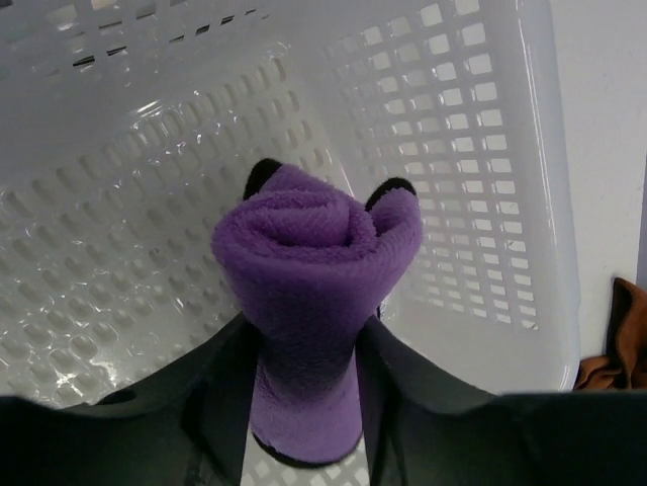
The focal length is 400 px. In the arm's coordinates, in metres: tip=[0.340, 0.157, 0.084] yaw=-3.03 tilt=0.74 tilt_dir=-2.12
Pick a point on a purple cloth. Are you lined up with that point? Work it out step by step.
Purple cloth: at (310, 262)
Spot straight below the gripper: (247, 261)
Error right in the picture ≈ -0.020 m (measured in the arm's xy plane; from this camera angle, the point appears right of the landing spot)
Error up in the picture ≈ 0.034 m
Picture right, in the arm's axes = (cos(yaw), sin(yaw)) = (cos(-3.03), sin(-3.03)) = (-0.994, -0.111)
Picture up, in the arm's axes = (-sin(yaw), cos(yaw)) = (0.111, -0.994)
Move = error right × picture right + error up × picture up = -0.020 × (-0.994, -0.111) + 0.034 × (0.111, -0.994) = (0.024, -0.032) m
Goal = tip + move = (0.340, 0.157) + (0.024, -0.032) = (0.364, 0.125) m
Distance to move = √(0.024² + (-0.032)²) = 0.040 m
Lined up (within 0.02 m)? 0.040 ≥ 0.02, so no
